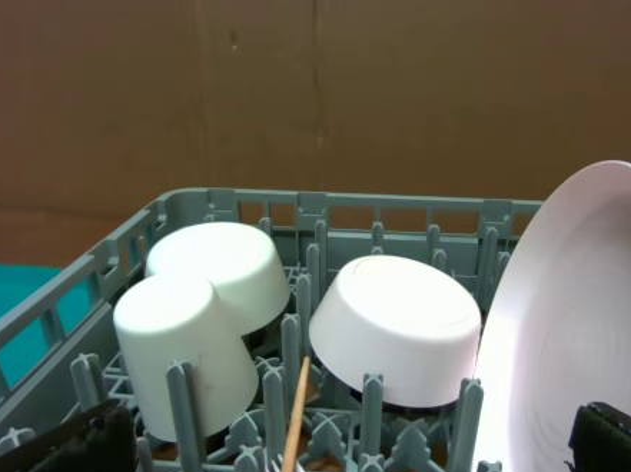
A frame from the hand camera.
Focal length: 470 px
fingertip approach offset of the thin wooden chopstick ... 0.122 m
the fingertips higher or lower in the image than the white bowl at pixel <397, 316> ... Lower
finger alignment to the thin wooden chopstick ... Left: 0.035 m; down: 0.124 m
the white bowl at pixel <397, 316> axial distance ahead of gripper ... 0.165 m
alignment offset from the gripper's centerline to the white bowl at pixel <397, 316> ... Right: 0.025 m; down: 0.077 m
